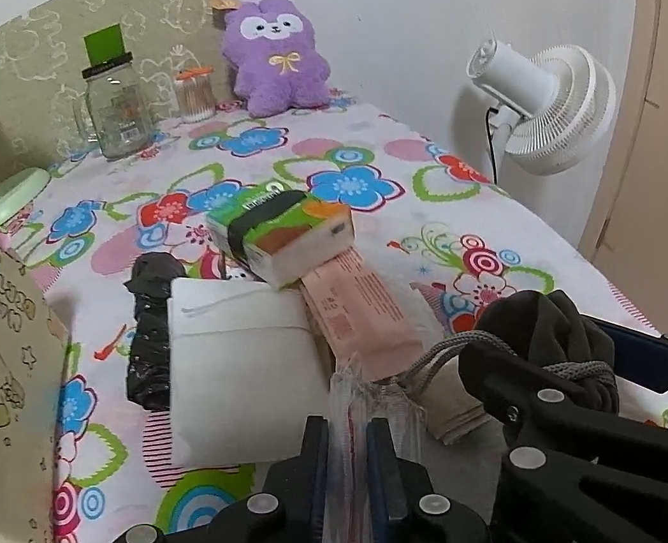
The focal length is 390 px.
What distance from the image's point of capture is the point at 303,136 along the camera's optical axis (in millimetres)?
433

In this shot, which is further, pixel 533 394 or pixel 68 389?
pixel 68 389

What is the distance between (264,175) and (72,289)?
0.651 ft

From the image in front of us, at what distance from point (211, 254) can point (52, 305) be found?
137 mm

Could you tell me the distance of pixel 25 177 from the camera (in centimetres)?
45.2

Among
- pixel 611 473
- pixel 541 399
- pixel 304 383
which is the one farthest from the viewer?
pixel 304 383

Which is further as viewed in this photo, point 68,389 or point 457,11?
point 457,11

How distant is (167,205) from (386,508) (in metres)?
0.332

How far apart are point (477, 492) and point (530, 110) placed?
0.693 meters

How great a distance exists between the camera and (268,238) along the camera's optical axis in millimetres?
189

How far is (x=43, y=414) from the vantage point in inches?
6.03

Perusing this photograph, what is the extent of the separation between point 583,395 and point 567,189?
1.197 metres

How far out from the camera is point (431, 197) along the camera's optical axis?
0.310m

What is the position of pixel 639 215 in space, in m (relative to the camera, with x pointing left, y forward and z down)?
(-0.902, 0.903, -0.203)

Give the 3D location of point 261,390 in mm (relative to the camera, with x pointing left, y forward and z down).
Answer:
(29, 146, 46)

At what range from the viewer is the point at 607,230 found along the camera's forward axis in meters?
1.055

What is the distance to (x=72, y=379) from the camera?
19.2 centimetres

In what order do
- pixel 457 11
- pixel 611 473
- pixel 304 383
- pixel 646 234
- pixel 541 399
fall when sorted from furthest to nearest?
pixel 646 234 > pixel 457 11 > pixel 304 383 > pixel 541 399 > pixel 611 473

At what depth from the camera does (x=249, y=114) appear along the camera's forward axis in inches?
20.73

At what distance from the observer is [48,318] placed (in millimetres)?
188

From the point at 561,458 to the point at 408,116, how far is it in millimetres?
795

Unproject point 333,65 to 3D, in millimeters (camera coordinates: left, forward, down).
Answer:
(3, 641, -375)
